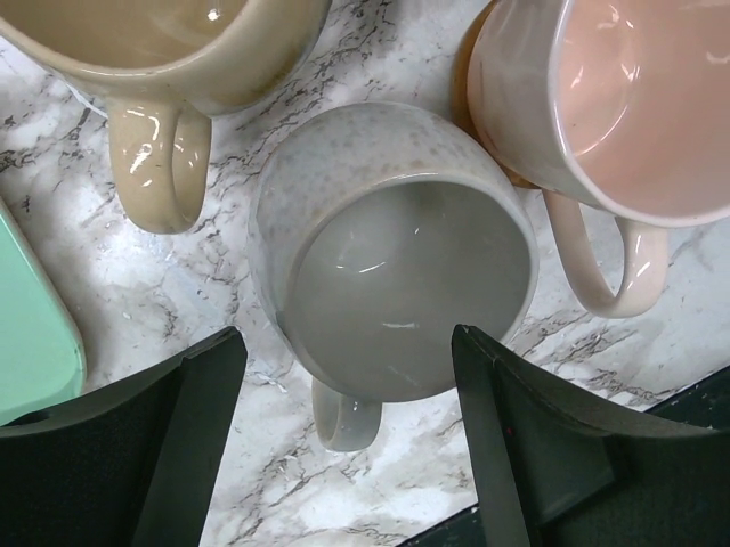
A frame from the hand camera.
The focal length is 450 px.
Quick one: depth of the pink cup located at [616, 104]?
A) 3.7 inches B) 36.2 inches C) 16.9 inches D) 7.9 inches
D)
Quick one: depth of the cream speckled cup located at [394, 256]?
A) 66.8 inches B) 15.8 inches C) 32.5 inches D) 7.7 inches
D)
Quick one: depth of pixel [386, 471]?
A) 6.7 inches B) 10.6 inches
B)
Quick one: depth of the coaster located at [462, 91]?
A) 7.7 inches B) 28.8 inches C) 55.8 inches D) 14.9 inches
A)
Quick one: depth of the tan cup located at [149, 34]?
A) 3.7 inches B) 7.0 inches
B)
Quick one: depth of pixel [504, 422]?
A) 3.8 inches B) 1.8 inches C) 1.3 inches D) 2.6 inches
A)
